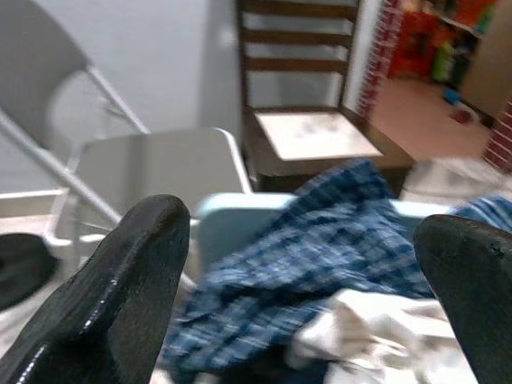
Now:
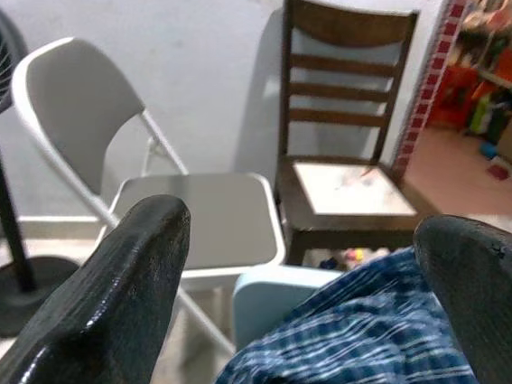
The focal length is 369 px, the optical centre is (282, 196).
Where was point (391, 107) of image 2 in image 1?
[351, 51]
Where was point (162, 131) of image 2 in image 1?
[115, 90]
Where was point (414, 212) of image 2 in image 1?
[379, 154]
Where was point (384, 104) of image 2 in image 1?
[343, 48]
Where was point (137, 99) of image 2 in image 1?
[79, 53]
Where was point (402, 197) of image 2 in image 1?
[367, 140]
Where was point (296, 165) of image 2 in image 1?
[259, 116]
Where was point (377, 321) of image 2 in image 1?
[337, 230]
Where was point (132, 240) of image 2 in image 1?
on the gripper
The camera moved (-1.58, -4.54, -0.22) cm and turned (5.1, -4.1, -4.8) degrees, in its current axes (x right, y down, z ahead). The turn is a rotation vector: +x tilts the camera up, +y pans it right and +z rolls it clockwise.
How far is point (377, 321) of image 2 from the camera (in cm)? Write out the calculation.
In image 1: (337, 230)
Lens distortion: small
Without the rotation = (337, 230) rotated by (-5.1, 4.1, 4.8) degrees = (361, 270)
Disparity in y = 270 - 321 = -51 px
Pixels from centre = 270 - 196 = 74 px
Depth = (focal length × move down - pixels from centre × move ahead) / disparity = (369 × (-4.54) - 74 × (-0.22)) / (-51) = (-1675.26 - (-16.28)) / (-51) = -1658.98 / (-51) = 32.5 cm
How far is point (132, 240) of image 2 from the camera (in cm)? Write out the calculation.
In image 1: it moves with the camera, so can't triangulate
Estimated depth ≈ 7.3 cm
